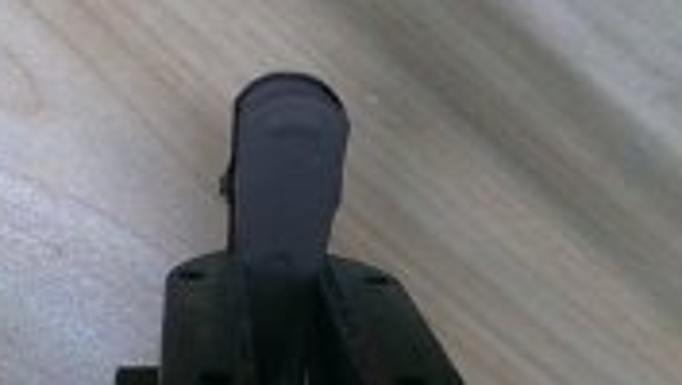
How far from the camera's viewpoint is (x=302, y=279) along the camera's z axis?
0.095m

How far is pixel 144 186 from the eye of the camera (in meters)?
0.123

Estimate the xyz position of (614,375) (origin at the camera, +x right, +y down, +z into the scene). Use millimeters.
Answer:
(41, 28, 133)

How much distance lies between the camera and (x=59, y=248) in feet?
0.402

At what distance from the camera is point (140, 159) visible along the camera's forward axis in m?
0.123

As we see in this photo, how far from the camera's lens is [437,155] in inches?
5.01

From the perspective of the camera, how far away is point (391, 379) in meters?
0.076

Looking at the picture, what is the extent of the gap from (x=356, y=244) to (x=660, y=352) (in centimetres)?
4.9

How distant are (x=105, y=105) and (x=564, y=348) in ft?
0.256

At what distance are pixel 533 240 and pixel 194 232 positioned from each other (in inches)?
1.98

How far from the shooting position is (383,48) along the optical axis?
0.410ft

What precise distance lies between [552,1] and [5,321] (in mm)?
93

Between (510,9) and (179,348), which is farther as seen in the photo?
(510,9)

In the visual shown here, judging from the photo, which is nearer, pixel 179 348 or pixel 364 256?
pixel 179 348

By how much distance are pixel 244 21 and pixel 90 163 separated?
0.100 ft

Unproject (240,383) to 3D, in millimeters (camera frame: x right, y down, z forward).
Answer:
(-9, 17, 75)

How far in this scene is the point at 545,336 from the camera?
132mm

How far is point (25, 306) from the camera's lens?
0.123 meters

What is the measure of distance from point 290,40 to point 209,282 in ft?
0.147

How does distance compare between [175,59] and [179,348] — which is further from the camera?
[175,59]

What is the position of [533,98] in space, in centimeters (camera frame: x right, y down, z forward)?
(2.7, -1.3, 12.8)
